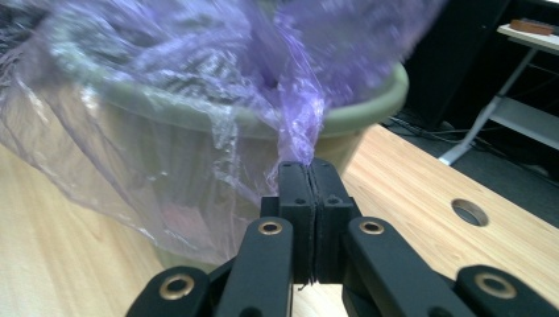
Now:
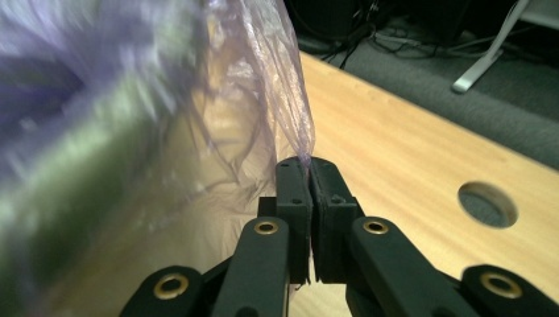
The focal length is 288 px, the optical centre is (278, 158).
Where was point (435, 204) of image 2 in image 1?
[437, 206]
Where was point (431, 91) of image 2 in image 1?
hidden
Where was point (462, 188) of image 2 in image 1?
[453, 202]
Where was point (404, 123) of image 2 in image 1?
[414, 158]
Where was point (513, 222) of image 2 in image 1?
[486, 224]
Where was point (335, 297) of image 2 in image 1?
hidden
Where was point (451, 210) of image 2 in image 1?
[447, 211]
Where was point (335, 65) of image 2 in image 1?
hidden
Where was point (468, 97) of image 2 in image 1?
hidden
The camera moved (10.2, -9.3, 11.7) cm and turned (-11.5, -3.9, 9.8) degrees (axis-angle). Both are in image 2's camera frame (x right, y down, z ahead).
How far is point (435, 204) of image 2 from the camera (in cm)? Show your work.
In image 1: (437, 206)
Lens distortion: small
Corrected for the turn = (437, 206) rotated by (11.5, 3.9, -9.8) degrees = (464, 118)
Disparity in y = 118 - 204 = -86 px
Pixels from centre = 118 - 158 = -40 px
Depth = (focal length * move down - pixels from centre * move ahead) / disparity = (288 * (-9.3) - (-40) * 11.7) / (-86) = (-2678.4 - (-468)) / (-86) = -2210.4 / (-86) = 25.7 cm
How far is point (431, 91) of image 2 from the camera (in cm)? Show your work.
In image 1: hidden, so can't triangulate
Depth by eye: about 141.5 cm
